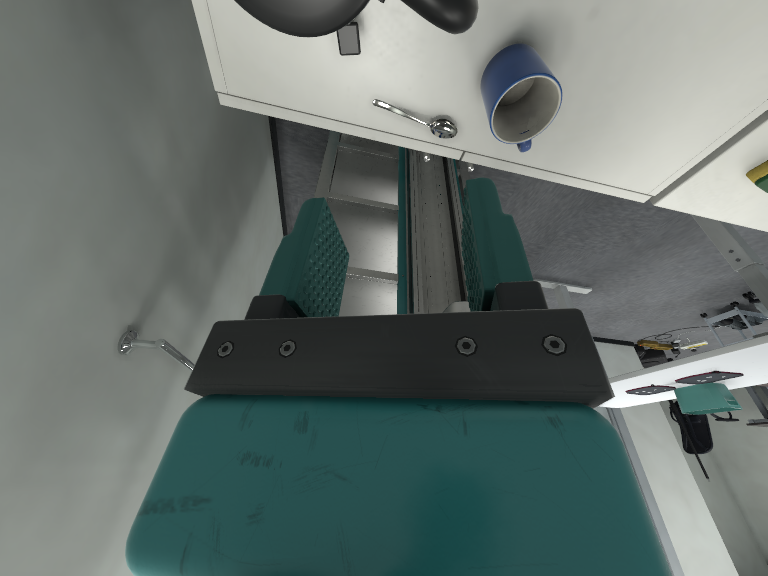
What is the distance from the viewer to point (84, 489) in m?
0.498

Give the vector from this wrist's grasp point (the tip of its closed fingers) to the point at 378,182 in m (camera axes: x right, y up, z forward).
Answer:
(-0.028, 0.377, 0.952)

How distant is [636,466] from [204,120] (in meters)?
3.871

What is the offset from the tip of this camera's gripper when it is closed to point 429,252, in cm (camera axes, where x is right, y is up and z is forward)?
(12.2, 7.1, 66.6)

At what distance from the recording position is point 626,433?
8.788ft

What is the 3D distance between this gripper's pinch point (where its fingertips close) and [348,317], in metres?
0.069

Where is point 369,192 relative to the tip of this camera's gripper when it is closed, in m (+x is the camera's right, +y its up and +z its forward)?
(-0.065, 0.353, 0.993)

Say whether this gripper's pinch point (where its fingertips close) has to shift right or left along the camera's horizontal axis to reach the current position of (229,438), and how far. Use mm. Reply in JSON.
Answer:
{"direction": "left", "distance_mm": 39}

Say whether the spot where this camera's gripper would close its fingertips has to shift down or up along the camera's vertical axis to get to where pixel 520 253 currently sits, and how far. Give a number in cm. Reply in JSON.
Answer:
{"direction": "down", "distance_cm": 1.9}

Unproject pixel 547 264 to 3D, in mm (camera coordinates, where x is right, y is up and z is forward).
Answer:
(1235, 177, 2115)

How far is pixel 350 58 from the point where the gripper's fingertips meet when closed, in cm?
37.7

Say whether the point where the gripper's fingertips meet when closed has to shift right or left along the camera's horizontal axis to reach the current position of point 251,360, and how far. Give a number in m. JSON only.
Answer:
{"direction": "left", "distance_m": 0.040}

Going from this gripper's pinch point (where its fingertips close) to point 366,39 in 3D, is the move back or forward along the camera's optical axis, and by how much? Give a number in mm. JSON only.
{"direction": "forward", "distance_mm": 231}

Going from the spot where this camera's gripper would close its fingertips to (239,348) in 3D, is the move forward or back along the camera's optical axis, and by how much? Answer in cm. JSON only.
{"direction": "back", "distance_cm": 5.5}

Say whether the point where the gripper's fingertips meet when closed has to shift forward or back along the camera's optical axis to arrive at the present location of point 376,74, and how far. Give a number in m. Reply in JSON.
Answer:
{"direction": "forward", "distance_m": 0.263}

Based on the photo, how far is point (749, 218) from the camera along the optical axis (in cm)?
58.8

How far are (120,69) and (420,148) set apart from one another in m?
0.498

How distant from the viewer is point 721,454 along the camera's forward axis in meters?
4.425

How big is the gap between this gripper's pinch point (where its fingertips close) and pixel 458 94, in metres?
0.391

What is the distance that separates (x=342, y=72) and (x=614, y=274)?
260.3 cm
